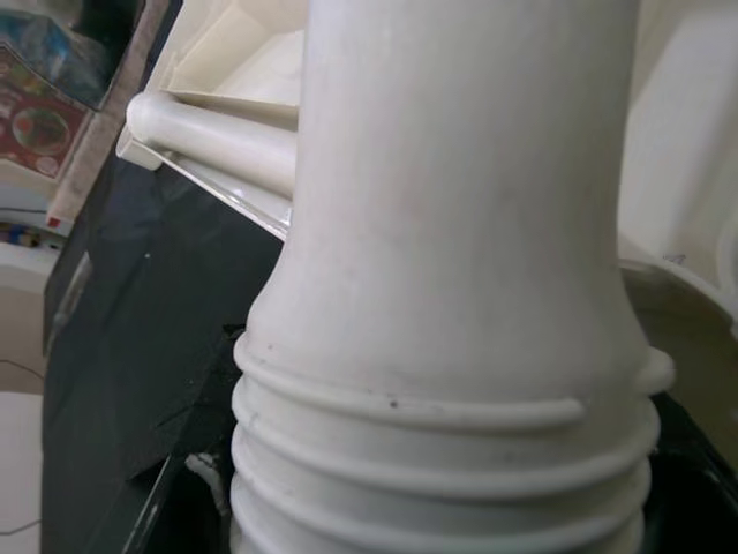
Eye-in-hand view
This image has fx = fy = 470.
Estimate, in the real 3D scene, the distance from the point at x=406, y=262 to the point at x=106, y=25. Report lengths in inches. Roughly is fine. About 43 in
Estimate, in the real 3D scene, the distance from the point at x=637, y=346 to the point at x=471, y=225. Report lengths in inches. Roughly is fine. About 1 in
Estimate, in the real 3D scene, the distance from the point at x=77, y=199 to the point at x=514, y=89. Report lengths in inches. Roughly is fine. About 43 in
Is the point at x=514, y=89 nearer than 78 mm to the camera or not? Yes
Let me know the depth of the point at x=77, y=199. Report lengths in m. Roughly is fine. About 0.95 m
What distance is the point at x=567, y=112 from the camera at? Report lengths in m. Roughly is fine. About 0.06 m
